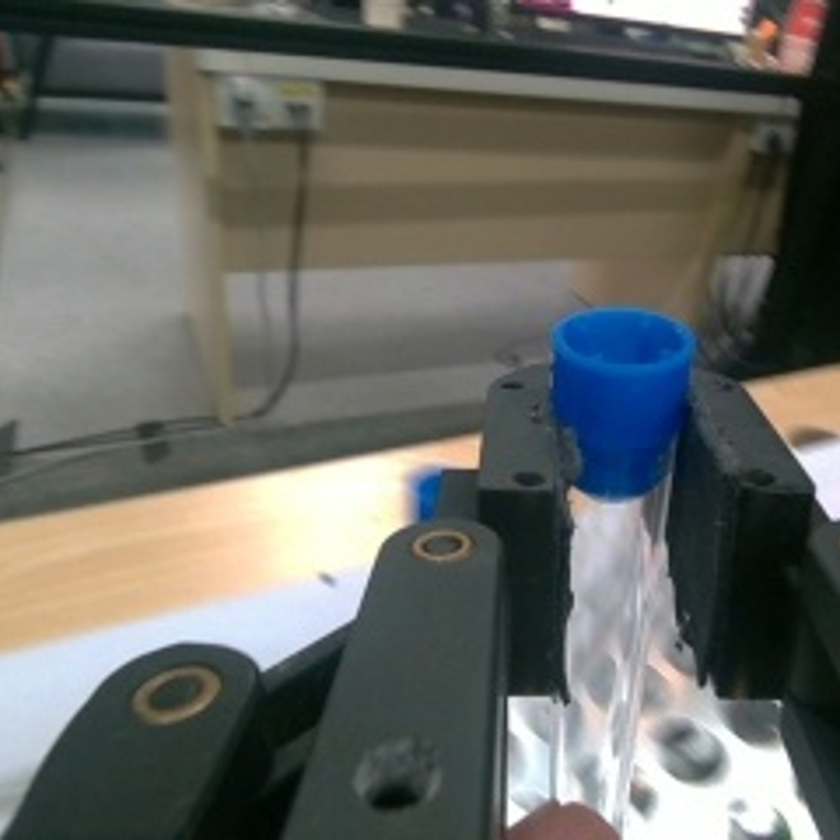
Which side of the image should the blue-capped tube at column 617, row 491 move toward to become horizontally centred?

Left.

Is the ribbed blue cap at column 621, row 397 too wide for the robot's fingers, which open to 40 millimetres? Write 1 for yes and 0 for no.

0

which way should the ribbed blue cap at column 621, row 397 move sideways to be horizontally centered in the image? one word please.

Left.

